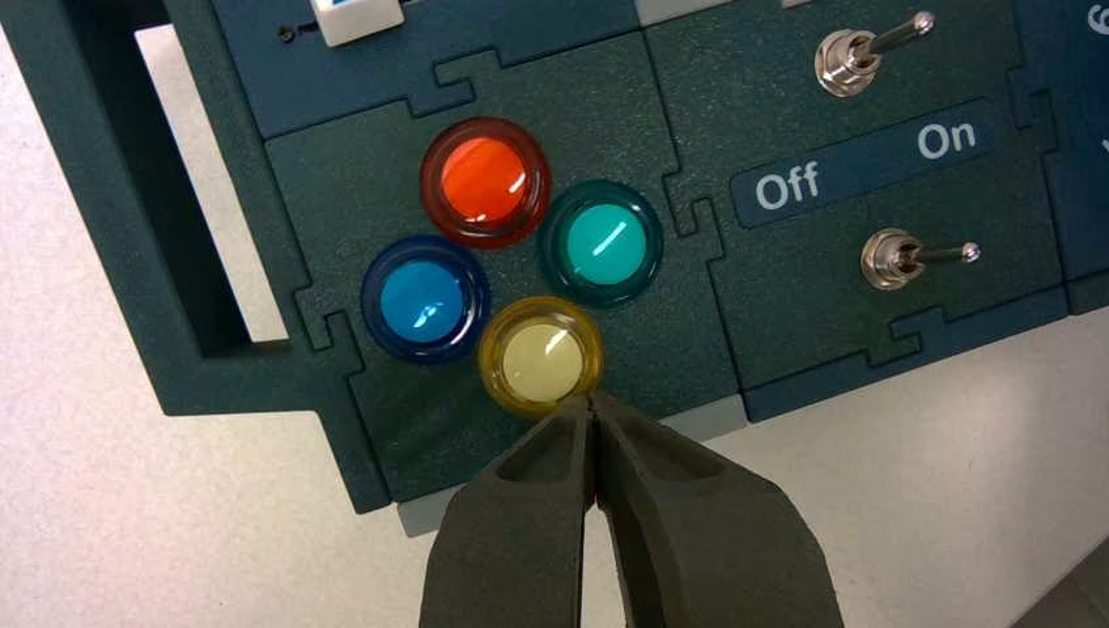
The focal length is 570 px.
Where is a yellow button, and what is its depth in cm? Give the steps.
Pixel: (539, 364)
Endpoints: (482, 383), (596, 326)
Span in the image = √((596 - 482)² + (383 - 326)²) = 127 px
True span ≈ 3.3 cm
Depth = focal length × true span / span in the image = 570 × 3.3 / 127 = 14.8 cm
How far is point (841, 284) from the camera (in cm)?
15.5
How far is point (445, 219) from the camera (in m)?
0.141
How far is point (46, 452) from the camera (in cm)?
22.7
